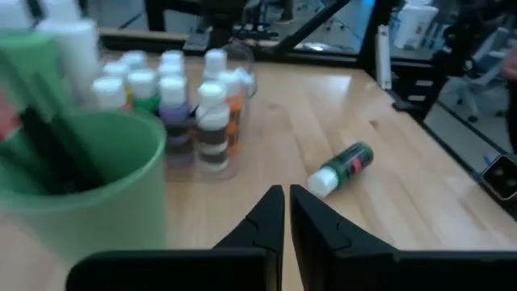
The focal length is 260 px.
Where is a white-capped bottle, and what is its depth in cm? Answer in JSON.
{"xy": [212, 111], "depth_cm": 26.0}
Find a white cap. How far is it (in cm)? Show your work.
Pixel: (324, 180)
Edge pixels: (315, 172), (330, 191)
Apparent size = sqrt((330 - 315)^2 + (191 - 172)^2) = 24 px
Physical size: about 2.6 cm
Distance = focal length * physical size / apparent size = 260 * 2.6 / 24 = 28.2 cm
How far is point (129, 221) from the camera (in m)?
0.149
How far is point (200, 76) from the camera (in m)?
0.529
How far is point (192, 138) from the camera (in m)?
0.297
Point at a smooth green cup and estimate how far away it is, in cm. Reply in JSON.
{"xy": [108, 218], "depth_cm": 13.7}
